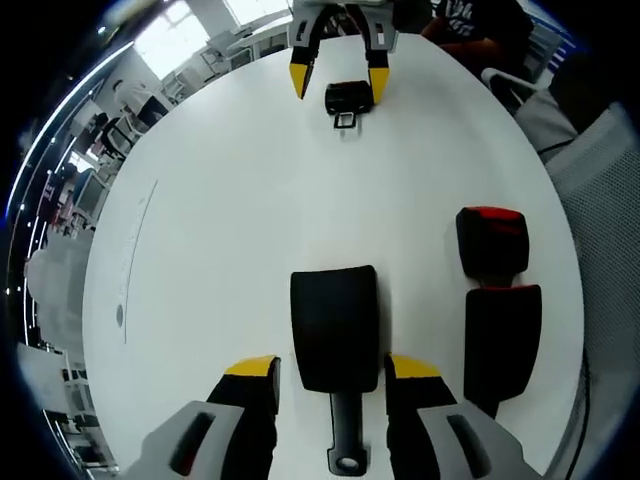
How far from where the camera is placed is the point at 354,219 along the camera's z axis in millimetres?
163

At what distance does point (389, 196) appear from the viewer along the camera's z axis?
0.530ft

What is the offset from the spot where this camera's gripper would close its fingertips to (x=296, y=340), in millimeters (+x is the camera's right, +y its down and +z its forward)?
(-23, -8, 2)

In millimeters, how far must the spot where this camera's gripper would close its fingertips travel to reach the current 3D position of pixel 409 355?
52

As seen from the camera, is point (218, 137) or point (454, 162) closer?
point (454, 162)

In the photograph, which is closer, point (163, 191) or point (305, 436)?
point (305, 436)

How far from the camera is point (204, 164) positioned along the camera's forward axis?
0.244m

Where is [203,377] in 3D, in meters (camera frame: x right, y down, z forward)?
(-0.123, 0.119, 0.155)

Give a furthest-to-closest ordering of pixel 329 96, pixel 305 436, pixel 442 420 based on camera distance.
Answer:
pixel 329 96
pixel 305 436
pixel 442 420

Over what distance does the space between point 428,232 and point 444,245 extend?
0.051 ft

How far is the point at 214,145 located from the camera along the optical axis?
0.831 feet

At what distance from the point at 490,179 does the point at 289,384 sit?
9.56 inches

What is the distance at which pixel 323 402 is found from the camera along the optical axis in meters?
0.128

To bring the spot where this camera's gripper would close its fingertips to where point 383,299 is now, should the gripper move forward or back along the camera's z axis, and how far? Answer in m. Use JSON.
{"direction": "forward", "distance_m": 0.025}

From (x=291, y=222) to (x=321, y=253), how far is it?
4.0 cm

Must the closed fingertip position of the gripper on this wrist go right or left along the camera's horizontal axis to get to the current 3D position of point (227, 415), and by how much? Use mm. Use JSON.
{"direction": "left", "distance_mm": 40}

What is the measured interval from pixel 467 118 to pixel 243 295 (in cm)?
30.0

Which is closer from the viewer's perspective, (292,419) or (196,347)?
(292,419)

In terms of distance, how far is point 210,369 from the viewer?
15.6 cm

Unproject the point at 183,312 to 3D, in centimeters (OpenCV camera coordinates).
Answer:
(-15.5, 6.0, 18.1)

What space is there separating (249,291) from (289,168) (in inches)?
4.84

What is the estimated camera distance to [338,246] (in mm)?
160

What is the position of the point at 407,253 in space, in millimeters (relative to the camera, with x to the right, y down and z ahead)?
(56, -2, 146)

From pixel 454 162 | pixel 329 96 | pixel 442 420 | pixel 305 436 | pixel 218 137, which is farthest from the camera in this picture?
pixel 218 137

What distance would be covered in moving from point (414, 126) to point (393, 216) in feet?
0.370

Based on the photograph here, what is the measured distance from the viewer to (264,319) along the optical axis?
0.515 ft

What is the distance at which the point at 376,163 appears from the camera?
0.174 meters
